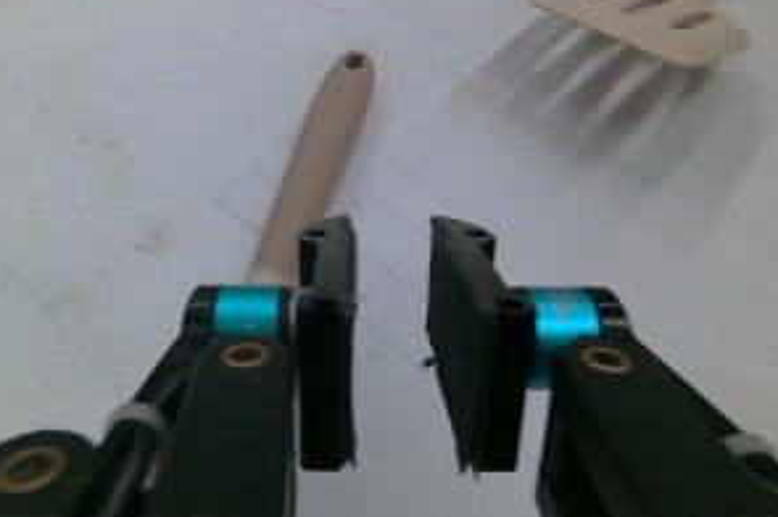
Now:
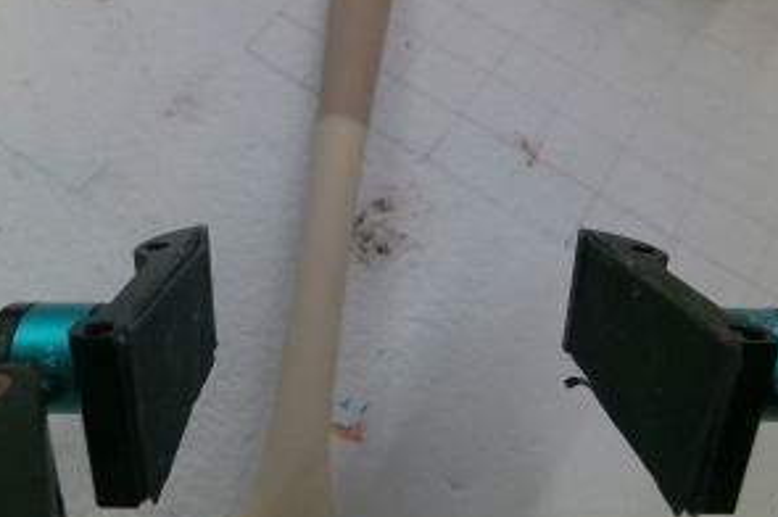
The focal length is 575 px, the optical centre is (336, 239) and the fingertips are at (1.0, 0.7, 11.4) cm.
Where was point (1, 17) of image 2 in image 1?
[27, 155]
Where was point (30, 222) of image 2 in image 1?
[2, 332]
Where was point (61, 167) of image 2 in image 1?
[40, 287]
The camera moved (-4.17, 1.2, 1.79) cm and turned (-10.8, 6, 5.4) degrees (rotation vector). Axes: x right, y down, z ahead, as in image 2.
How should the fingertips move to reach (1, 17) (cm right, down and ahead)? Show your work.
In image 1: (27, 155)
Lens distortion: small
Corrected for the turn = (27, 155) rotated by (10.8, -6, -5.4) degrees = (-85, 67)
Disparity in x = -85 - 1 = -86 px
Pixels from centre = -85 - 336 = -421 px
Depth = (focal length * move right - pixels from centre * move ahead) / disparity = (575 * (-4.17) - (-421) * 1.79) / (-86) = (-2397.75 - (-753.59)) / (-86) = -1644.16 / (-86) = 19.1 cm
Right of the camera = (x - centre x) * depth / focal length = (1 - 336) * 19.1 / 575 = -11.1 cm
Down from the camera = (y - centre y) * depth / focal length = (17 - 239) * 19.1 / 575 = -7.4 cm
Offset = (right, down, depth) - fingertips = (-11.1, -7.4, 19.1) - (1.0, 0.7, 11.4) = (-12.1, -8.1, 7.7) cm
Between the fingers? no
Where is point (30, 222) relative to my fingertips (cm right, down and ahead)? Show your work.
In image 1: (2, 332)
Lens distortion: small
Corrected for the turn = (2, 332) rotated by (10.8, -6, -5.4) degrees = (-71, 261)
Disparity in x = -71 - 30 = -101 px
Pixels from centre = -71 - 336 = -407 px
Depth = (focal length * move right - pixels from centre * move ahead) / disparity = (575 * (-4.17) - (-407) * 1.79) / (-101) = (-2397.75 - (-728.53)) / (-101) = -1669.22 / (-101) = 16.5 cm
Right of the camera = (x - centre x) * depth / focal length = (30 - 336) * 16.5 / 575 = -8.8 cm
Down from the camera = (y - centre y) * depth / focal length = (222 - 239) * 16.5 / 575 = -0.5 cm
Offset = (right, down, depth) - fingertips = (-8.8, -0.5, 16.5) - (1.0, 0.7, 11.4) = (-9.8, -1.2, 5.1) cm
Between the fingers? no
